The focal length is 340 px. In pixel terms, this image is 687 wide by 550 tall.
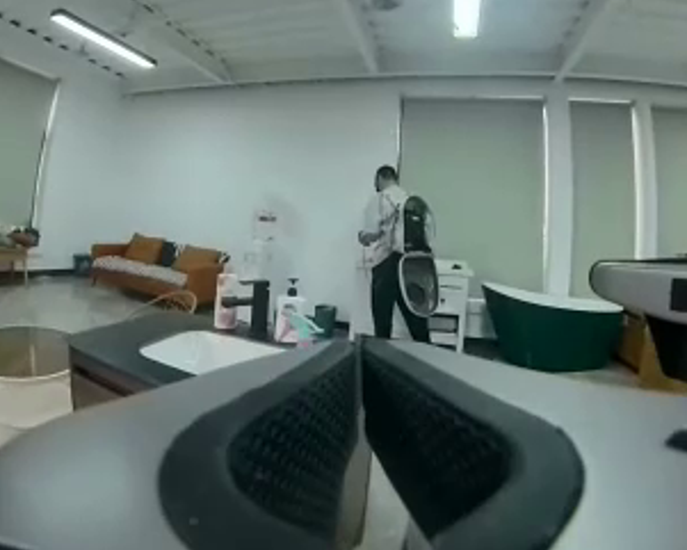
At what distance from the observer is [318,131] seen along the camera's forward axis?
3.43 meters

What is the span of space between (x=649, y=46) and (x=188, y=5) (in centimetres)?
422.8

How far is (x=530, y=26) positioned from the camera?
6.917ft

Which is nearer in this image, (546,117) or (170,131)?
(546,117)

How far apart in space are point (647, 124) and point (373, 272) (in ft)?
10.22

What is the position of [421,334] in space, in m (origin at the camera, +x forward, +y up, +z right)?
(2.697, -0.465, 0.585)

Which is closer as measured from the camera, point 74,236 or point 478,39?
point 478,39

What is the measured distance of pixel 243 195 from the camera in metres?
3.75

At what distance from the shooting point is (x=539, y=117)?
9.591ft

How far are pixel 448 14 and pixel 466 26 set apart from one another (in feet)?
1.64

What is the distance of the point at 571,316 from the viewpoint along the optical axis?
2.47 metres

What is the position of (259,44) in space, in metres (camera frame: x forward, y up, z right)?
(2.840, 2.241, -0.878)

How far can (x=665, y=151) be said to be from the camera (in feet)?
8.39

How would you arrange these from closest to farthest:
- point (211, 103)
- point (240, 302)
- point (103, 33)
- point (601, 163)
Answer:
point (240, 302), point (103, 33), point (601, 163), point (211, 103)

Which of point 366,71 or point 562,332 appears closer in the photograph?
point 562,332

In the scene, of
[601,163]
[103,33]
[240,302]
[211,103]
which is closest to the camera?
[240,302]

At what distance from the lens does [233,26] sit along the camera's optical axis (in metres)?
2.49

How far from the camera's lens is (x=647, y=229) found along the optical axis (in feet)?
8.95

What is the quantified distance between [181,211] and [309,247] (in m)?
1.73

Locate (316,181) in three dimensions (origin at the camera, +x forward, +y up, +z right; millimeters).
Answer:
(3520, 968, -293)

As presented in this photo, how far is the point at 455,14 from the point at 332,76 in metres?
1.69

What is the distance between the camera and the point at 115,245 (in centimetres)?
392.3

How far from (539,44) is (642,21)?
932mm
